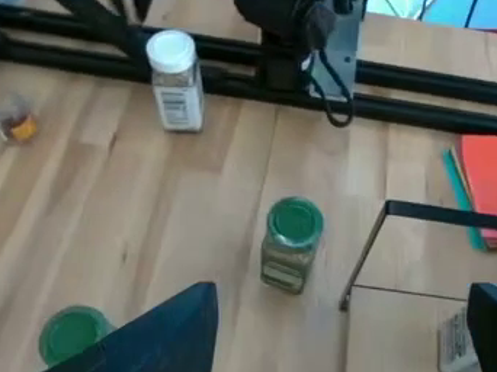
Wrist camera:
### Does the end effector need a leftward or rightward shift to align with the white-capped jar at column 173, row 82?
Left, I think.

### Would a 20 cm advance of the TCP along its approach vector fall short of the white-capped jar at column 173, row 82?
yes

